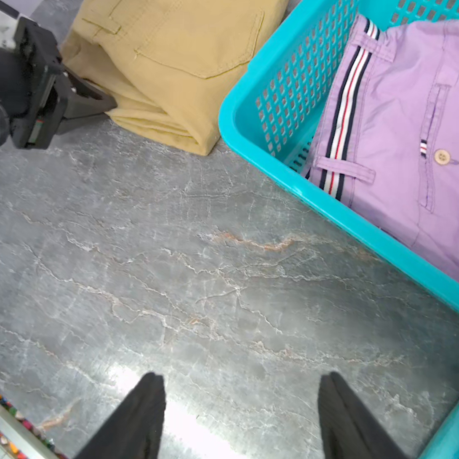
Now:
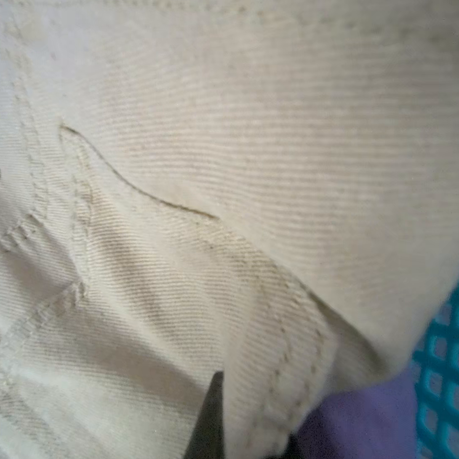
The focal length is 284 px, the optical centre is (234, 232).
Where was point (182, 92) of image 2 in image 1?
out of view
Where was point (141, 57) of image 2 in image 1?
out of view
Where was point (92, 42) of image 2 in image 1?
out of view
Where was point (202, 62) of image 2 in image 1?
out of view
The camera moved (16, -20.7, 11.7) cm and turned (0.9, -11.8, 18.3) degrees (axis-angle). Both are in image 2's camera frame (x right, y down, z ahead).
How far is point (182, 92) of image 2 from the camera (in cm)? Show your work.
In image 1: out of view, so can't triangulate
Estimated depth ≈ 6.7 cm
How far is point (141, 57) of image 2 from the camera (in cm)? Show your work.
In image 1: out of view, so can't triangulate
Estimated depth ≈ 7.1 cm
